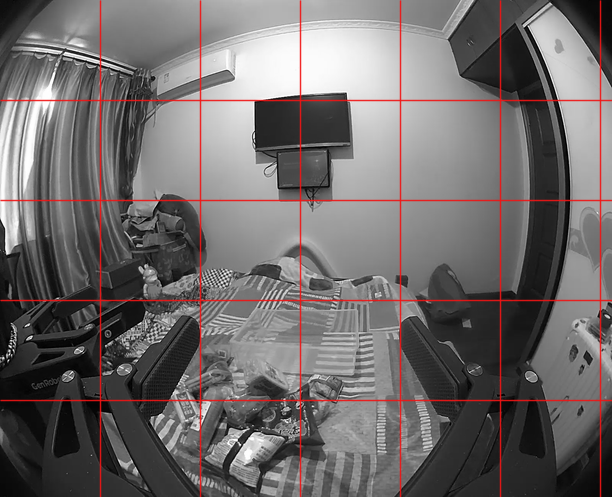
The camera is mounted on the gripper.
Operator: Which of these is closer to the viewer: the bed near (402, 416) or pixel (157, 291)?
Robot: bed near (402, 416)
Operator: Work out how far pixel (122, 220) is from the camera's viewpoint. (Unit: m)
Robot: 1.706
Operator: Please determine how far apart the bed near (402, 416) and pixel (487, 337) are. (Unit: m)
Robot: 1.532
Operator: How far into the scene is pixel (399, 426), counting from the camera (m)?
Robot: 0.262
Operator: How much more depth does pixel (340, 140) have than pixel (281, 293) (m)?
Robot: 0.648
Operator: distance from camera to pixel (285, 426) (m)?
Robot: 0.269
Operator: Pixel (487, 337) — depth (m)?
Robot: 1.202
